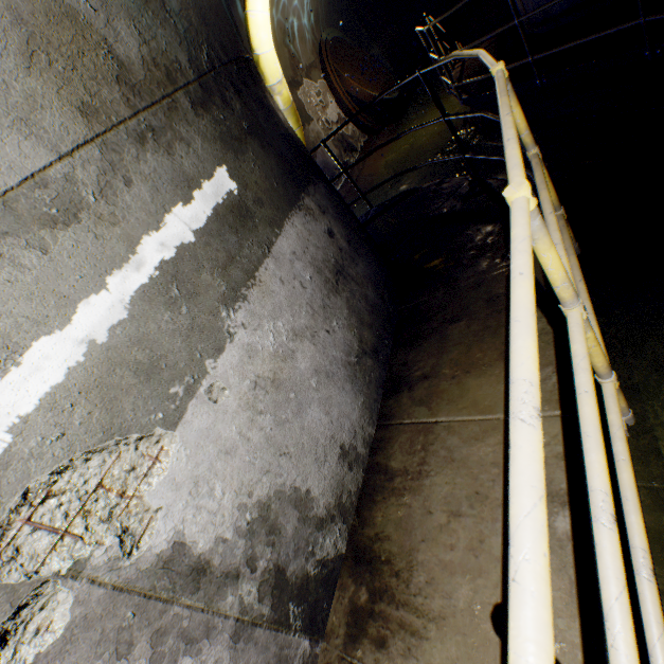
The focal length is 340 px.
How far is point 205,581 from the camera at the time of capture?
4.73ft

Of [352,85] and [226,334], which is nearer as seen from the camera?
[226,334]

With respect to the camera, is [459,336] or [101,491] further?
[459,336]

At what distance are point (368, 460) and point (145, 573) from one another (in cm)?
141

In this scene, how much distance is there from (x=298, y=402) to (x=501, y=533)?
46.8 inches

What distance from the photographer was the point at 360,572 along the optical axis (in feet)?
6.14

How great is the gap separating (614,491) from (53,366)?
2.22 m

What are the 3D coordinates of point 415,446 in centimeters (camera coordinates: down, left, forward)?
(72, -53, 214)

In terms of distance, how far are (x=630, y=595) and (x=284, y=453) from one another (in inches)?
58.8

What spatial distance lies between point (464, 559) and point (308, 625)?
0.87 m

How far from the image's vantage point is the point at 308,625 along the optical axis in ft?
5.71

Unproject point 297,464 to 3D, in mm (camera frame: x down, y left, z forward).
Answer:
(743, 195, 1904)

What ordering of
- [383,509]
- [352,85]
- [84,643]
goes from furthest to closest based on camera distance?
[352,85], [383,509], [84,643]

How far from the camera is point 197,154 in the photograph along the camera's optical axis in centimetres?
186

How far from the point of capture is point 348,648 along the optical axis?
1.67 m

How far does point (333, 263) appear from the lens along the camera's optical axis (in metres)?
2.62

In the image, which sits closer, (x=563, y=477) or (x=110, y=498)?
(x=110, y=498)

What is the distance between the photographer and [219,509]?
1545 mm

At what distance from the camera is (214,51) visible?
2101mm

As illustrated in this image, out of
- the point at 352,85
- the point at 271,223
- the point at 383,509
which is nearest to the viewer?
the point at 383,509

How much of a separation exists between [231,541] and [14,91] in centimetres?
195

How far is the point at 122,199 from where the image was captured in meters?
1.48

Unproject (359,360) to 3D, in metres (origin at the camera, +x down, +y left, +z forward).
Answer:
(0.21, -0.21, 2.54)
